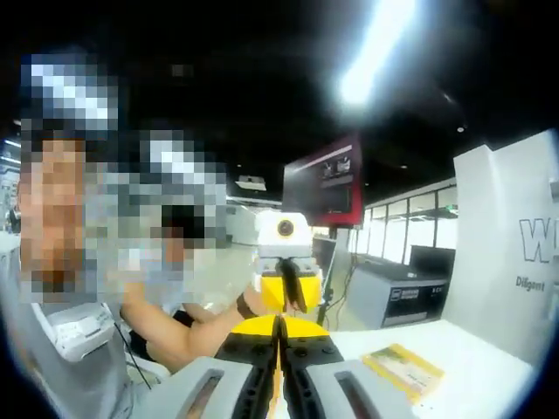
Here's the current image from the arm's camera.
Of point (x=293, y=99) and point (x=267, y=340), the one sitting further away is point (x=293, y=99).
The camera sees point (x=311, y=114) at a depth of 1.94 m.
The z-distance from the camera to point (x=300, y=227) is 0.26 m.
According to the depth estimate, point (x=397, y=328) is 0.62 m from the camera.
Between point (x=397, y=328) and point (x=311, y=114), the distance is 2.27 m.
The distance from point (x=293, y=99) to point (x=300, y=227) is 2.07 m.
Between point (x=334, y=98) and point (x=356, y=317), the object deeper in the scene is point (x=356, y=317).
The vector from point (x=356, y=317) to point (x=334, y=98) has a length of 2.80 m.
